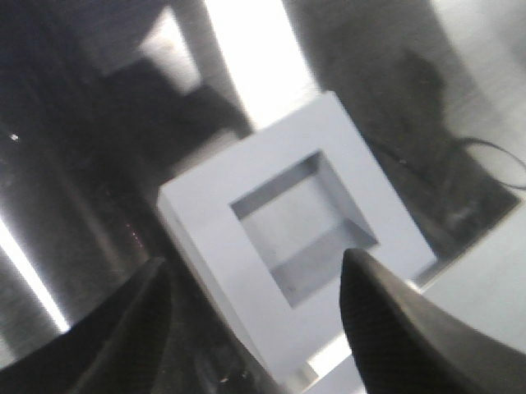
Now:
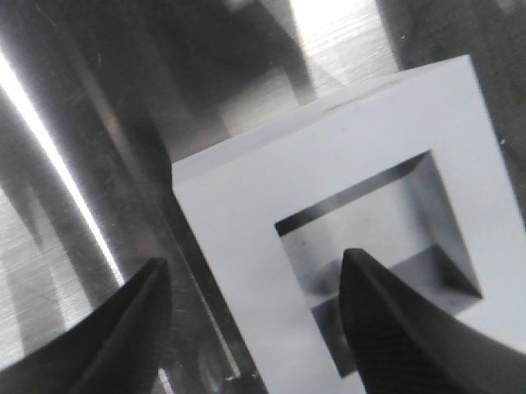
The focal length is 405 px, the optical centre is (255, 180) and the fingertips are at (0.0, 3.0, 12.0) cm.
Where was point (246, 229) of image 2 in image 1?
[210, 208]
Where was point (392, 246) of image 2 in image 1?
[316, 221]
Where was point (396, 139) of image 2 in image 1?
[297, 143]
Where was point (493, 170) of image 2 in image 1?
[365, 158]
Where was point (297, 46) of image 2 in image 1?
[238, 111]
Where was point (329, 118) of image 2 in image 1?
[253, 135]
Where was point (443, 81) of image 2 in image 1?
[320, 106]
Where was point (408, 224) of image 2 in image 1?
[323, 205]
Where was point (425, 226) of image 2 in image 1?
[335, 206]
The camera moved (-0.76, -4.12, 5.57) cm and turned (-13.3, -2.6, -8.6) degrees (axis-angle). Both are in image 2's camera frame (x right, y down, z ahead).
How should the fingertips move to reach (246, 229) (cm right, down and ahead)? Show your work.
In image 1: (210, 208)
Lens distortion: small
With the camera's turn undone = (210, 208) rotated by (13.3, 2.6, 8.6) degrees = (231, 108)
Shift in y = 108 − 229 = -121 px
Pixels from centre = 108 − 180 = -72 px
Depth = (focal length × move down − pixels from centre × move ahead) / shift = (405 × (-4.12) − (-72) × 5.57) / (-121) = (-1668.6 − (-401.04)) / (-121) = -1267.56 / (-121) = 10.5 cm
Right of the camera = (x − centre x) × depth / focal length = (246 − 255) × 10.5 / 405 = -0.2 cm
Down from the camera = (y − centre y) × depth / focal length = (229 − 180) × 10.5 / 405 = 1.3 cm
Offset = (right, down, depth) − fingertips = (-0.2, 1.3, 10.5) − (0.0, 3.0, 12.0) = (-0.2, -1.7, -1.5) cm
Between the fingers? no
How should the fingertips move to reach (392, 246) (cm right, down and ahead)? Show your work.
In image 1: (316, 221)
Lens distortion: small
With the camera's turn undone = (316, 221) rotated by (13.3, 2.6, 8.6) degrees = (335, 137)
Shift in y = 137 − 246 = -109 px
Pixels from centre = 137 − 180 = -43 px
Depth = (focal length × move down − pixels from centre × move ahead) / shift = (405 × (-4.12) − (-43) × 5.57) / (-109) = (-1668.6 − (-239.51)) / (-109) = -1429.09 / (-109) = 13.1 cm
Right of the camera = (x − centre x) × depth / focal length = (392 − 255) × 13.1 / 405 = 4.4 cm
Down from the camera = (y − centre y) × depth / focal length = (246 − 180) × 13.1 / 405 = 2.1 cm
Offset = (right, down, depth) − fingertips = (4.4, 2.1, 13.1) − (0.0, 3.0, 12.0) = (4.4, -0.9, 1.1) cm
Between the fingers? maybe
